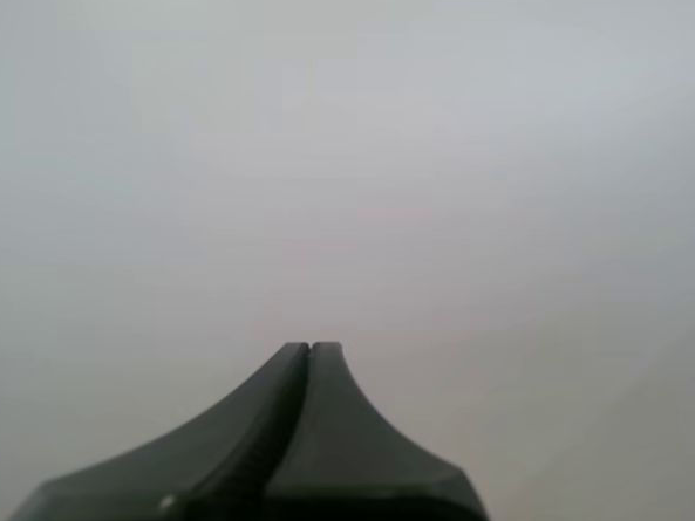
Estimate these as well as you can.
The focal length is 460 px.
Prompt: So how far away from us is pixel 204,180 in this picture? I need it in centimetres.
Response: 45.1 cm

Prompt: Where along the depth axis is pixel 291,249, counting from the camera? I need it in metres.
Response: 0.454 m

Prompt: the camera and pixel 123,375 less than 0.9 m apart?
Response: yes

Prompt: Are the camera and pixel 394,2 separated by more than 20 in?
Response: no

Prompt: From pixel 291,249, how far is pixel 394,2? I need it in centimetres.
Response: 25.6 cm

